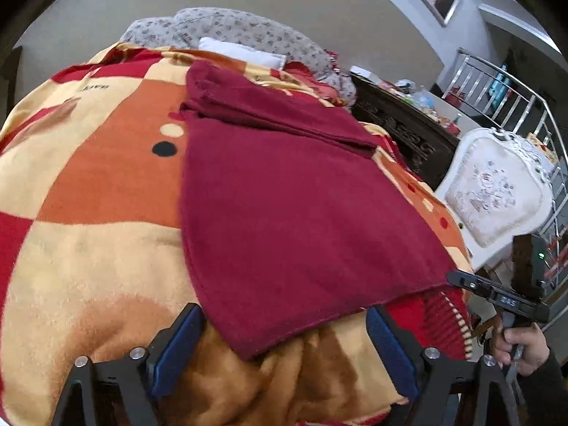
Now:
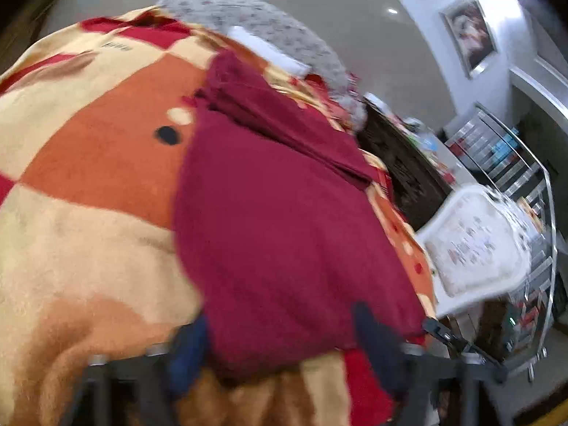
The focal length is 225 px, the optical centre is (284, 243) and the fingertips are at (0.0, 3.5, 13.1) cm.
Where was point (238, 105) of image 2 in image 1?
[226, 107]
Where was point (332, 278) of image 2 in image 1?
[352, 244]
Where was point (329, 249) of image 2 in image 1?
[345, 218]
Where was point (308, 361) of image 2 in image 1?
[340, 325]
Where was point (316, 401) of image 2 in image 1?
[356, 365]
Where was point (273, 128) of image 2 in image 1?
[265, 120]
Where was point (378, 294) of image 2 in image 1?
[403, 253]
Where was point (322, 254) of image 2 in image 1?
[338, 224]
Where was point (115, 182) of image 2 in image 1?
[123, 199]
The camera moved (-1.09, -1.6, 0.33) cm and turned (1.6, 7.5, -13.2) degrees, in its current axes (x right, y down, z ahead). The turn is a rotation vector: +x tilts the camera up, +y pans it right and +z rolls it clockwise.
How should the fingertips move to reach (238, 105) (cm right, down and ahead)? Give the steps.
Match in image 1: (226, 107)
Lens distortion: too large to triangulate
Estimated depth ≈ 26.2 cm
Right of the camera ≈ -6.3 cm
Down from the camera ≈ -19.0 cm
From the fingertips = (right, down, depth) - fingertips = (-6.3, -19.0, 26.2) - (0.0, 3.5, 13.1) = (-6.3, -22.5, 13.1) cm
Between the fingers? no
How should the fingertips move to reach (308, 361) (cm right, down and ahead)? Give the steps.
Match in image 1: (340, 325)
Lens distortion: too large to triangulate
Estimated depth ≈ 13.4 cm
Right of the camera ≈ 1.6 cm
Down from the camera ≈ 7.8 cm
From the fingertips = (right, down, depth) - fingertips = (1.6, 7.8, 13.4) - (0.0, 3.5, 13.1) = (1.6, 4.3, 0.3) cm
Between the fingers? no
